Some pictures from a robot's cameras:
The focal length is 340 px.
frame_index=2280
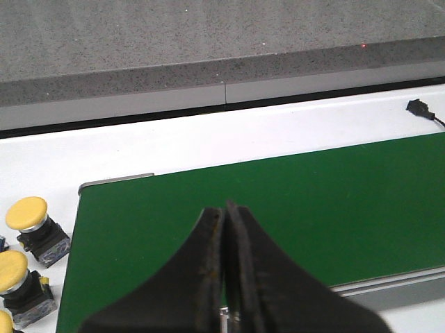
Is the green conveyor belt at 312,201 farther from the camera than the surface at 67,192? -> No
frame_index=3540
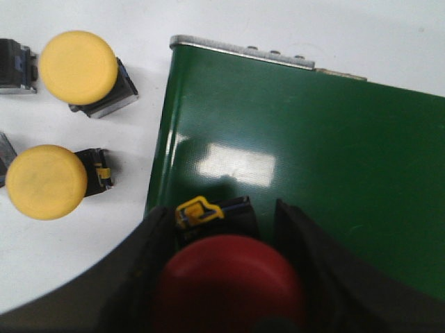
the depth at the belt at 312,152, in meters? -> 0.194 meters
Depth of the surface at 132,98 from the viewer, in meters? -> 0.236 meters
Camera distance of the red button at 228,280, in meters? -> 0.094 meters
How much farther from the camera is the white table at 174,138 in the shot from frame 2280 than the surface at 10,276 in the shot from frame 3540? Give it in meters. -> 0.275 meters
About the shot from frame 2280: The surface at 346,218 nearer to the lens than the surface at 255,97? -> Yes
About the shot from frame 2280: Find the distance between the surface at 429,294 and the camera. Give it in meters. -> 0.316 meters
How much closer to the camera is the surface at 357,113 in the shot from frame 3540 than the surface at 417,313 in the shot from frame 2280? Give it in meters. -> 0.114 meters
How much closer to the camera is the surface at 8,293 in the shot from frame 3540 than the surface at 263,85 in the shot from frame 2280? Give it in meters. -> 0.302 meters
